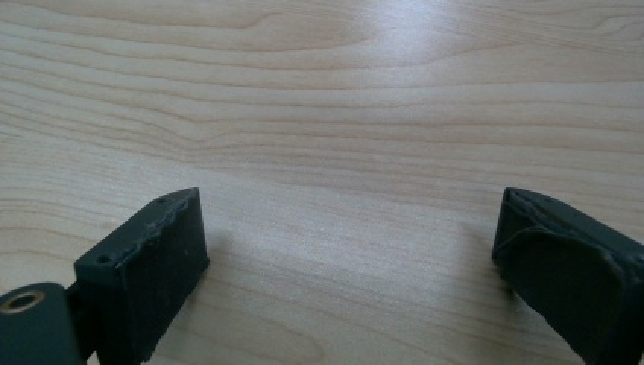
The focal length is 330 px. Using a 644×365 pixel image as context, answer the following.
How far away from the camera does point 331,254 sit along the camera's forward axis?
0.101m

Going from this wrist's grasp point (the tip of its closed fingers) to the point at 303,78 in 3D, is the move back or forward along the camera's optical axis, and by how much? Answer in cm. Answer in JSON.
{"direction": "forward", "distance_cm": 2.2}

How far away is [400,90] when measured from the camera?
13.1cm

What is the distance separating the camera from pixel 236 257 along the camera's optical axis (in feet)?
0.330

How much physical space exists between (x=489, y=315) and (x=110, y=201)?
12.3 cm

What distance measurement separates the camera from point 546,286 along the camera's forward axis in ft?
0.236

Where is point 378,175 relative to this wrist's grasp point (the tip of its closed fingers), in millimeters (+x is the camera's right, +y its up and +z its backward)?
(11, 9, -2)

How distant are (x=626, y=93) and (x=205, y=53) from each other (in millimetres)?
173

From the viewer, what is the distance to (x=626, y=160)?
0.117m

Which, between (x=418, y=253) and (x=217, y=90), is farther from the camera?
(x=217, y=90)

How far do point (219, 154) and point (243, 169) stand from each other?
0.037 feet

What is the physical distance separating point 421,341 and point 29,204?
0.427ft

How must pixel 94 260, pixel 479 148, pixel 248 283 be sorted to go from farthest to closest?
pixel 479 148 > pixel 248 283 > pixel 94 260

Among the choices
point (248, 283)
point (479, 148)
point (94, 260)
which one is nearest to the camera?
point (94, 260)

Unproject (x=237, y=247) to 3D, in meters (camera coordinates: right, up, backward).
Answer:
(-0.026, -0.020, -0.102)

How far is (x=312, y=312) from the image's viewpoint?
0.308 feet

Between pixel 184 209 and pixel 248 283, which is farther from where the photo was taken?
pixel 248 283

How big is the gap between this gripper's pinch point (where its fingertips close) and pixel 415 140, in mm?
34

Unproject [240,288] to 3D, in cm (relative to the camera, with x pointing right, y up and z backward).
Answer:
(-2.4, -3.1, -9.7)

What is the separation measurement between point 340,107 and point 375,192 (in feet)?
0.124

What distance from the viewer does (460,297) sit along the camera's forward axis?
0.314 ft

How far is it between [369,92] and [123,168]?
95mm

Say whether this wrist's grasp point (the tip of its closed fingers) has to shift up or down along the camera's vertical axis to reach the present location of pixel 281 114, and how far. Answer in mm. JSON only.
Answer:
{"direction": "up", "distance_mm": 32}

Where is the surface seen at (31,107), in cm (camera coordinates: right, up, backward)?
(-11.3, 2.9, -12.7)

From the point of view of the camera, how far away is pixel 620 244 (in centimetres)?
6.1

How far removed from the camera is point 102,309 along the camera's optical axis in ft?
0.183

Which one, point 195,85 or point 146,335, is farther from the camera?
point 195,85
